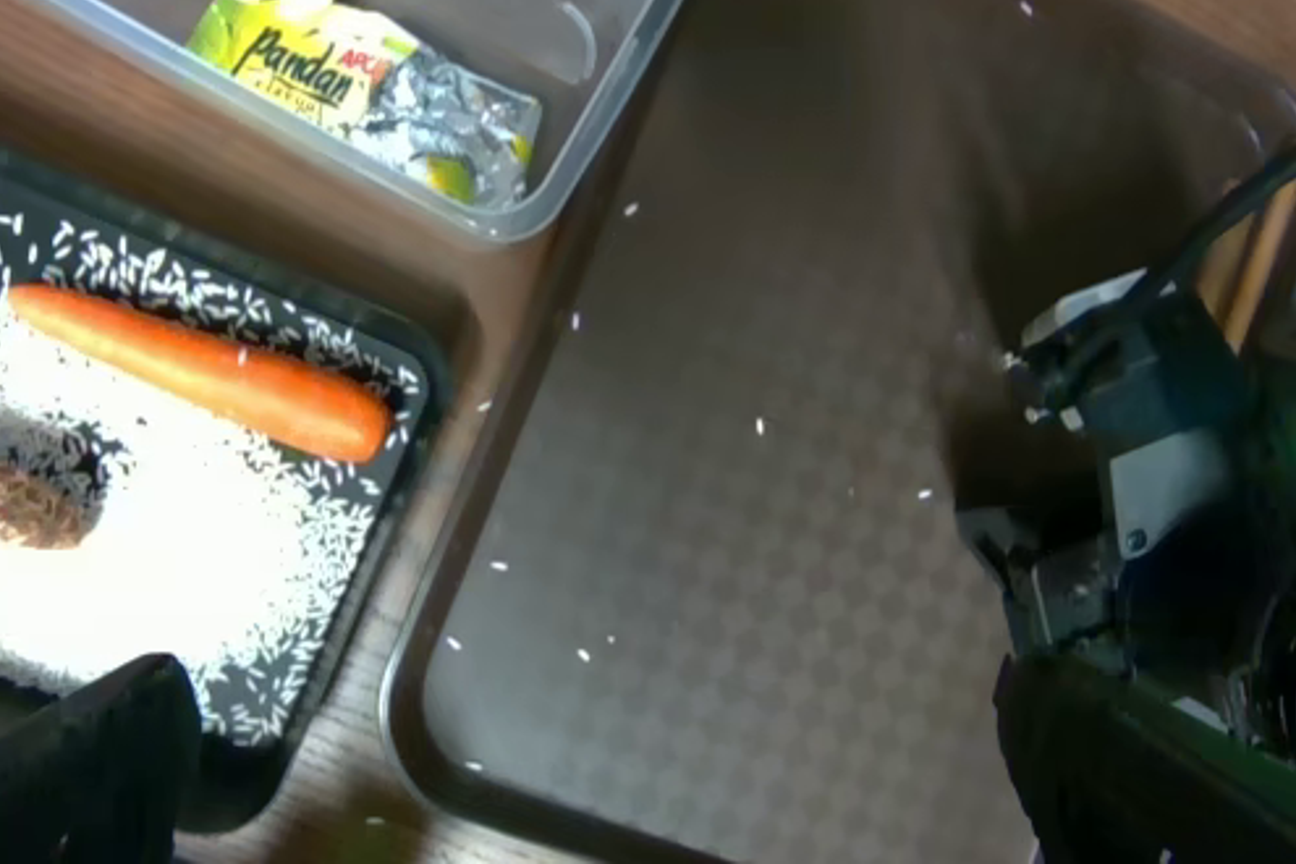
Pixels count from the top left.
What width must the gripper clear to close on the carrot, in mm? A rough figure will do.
23 millimetres
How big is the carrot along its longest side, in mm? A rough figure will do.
141 millimetres
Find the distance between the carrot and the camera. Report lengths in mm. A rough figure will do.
298 millimetres
